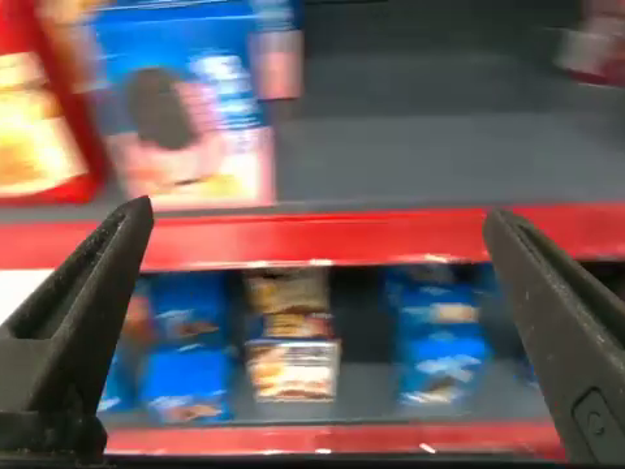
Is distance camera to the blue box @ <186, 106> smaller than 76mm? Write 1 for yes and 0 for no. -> 0
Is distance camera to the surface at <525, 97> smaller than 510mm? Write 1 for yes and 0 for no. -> 1
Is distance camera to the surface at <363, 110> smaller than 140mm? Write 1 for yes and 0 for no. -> 0
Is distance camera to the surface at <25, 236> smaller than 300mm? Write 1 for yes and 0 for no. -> 1
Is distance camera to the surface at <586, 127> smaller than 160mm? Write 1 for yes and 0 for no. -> 0
